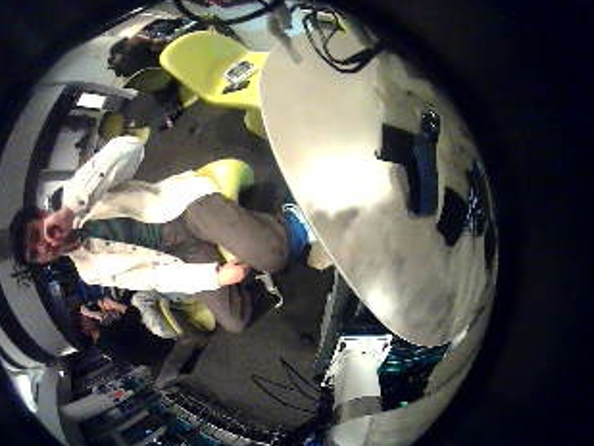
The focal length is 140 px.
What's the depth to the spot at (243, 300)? About 45.1 cm
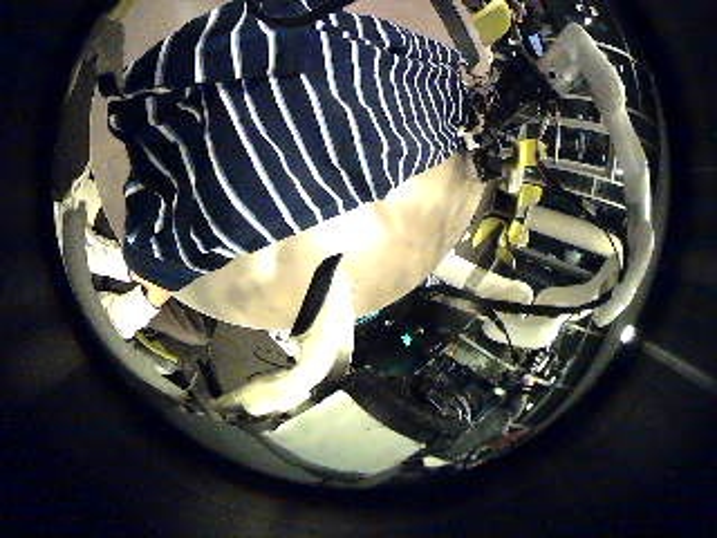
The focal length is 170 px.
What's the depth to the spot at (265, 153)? About 13.0 cm
